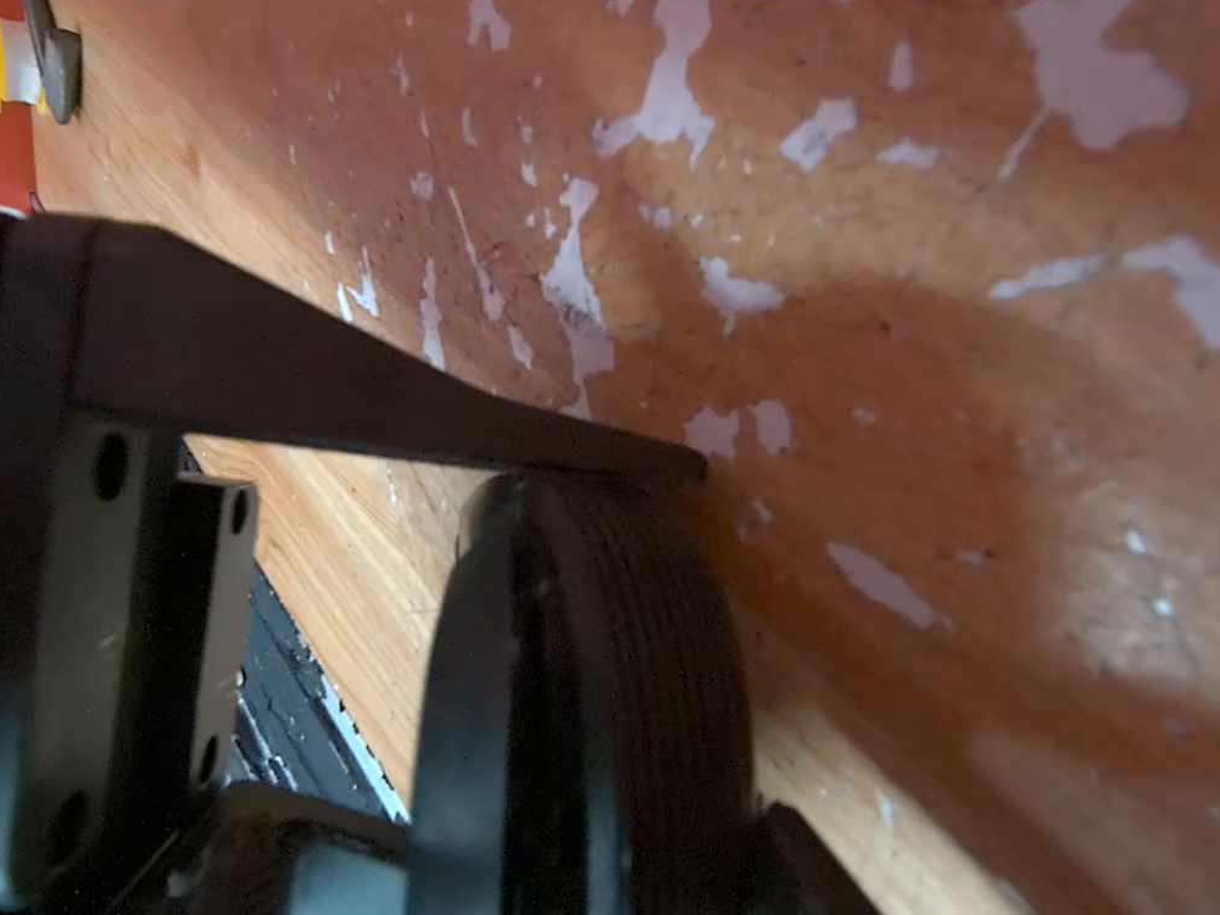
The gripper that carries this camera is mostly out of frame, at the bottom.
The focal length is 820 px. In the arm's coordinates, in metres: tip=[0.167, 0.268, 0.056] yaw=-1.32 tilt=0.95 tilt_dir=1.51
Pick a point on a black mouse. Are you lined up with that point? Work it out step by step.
Black mouse: pixel (575, 779)
Going straight down, the gripper lands at: (762, 720)
Offset right in the image ≈ 0.012 m, ignoring height (the point only appears left of the landing spot because of the viewpoint)
Offset up in the image ≈ 0.019 m, ignoring height (the point only appears below the landing spot because of the viewpoint)
Image right, in the arm's axes = (cos(yaw), sin(yaw)) = (cos(-1.32), sin(-1.32)) = (0.248, -0.969)
Image up, in the arm's axes = (-sin(yaw), cos(yaw)) = (0.969, 0.248)
Move = offset right × image right + offset up × image up = 0.012 × (0.248, -0.969) + 0.019 × (0.969, 0.248) = (0.021, -0.007) m
Goal = tip + move = (0.167, 0.268) + (0.021, -0.007) = (0.188, 0.261) m
Distance to move = √(0.021² + (-0.007)²) = 0.022 m
Lined up (within 0.02 m)? 0.022 ≥ 0.02, so no
